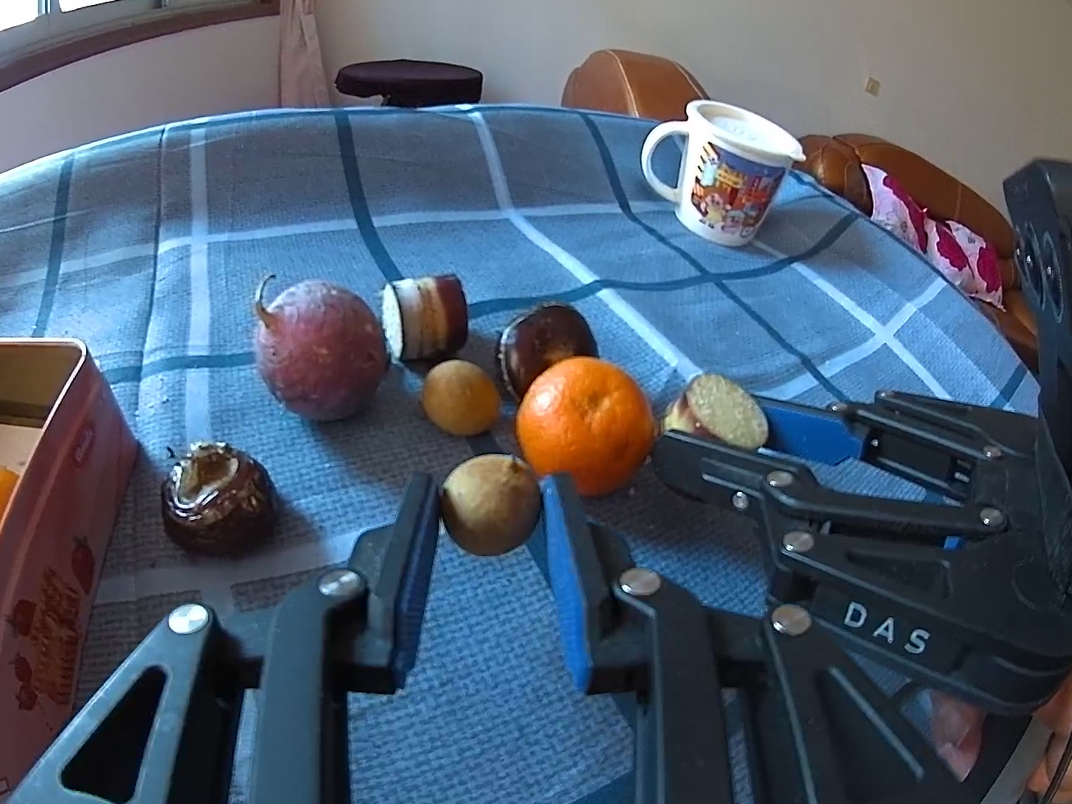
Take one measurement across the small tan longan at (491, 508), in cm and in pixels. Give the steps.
Physical span ≈ 2.5 cm
Edges: (488, 453), (494, 556)
Span in the image = √((494 - 488)² + (556 - 453)²) = 103 px
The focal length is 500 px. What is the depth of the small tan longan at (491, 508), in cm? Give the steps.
Distance = focal length × physical span / span in the image = 500 × 2.5 / 103 = 12.1 cm
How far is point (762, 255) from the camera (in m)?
0.36
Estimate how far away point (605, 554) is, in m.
0.09
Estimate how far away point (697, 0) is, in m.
1.77
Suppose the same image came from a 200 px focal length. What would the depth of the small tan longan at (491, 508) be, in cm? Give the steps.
Distance = focal length × physical span / span in the image = 200 × 2.5 / 103 = 4.9 cm
